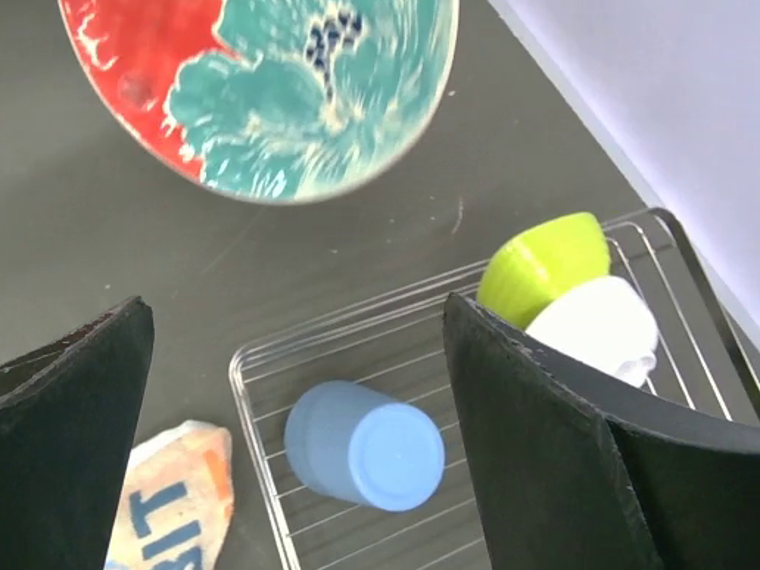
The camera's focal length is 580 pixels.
If the small white bowl at (601, 324) were picked up and set down at the light blue cup at (363, 447), it would have traveled across the image to the left.
Left/right direction to push the light blue cup at (363, 447) to the lime-green bowl at (563, 254): right.
In this picture, the dish rack at (382, 342) is positioned, with respect to the lime-green bowl at (563, 254), to the left.
versus the dish rack at (382, 342), the light blue cup at (363, 447) in camera depth: closer
In image terms, the vertical direction the light blue cup at (363, 447) must move to reach the small white bowl at (601, 324) is up.
Looking at the image, the dish rack at (382, 342) is positioned relative to the light blue cup at (363, 447) in this vertical direction: up.
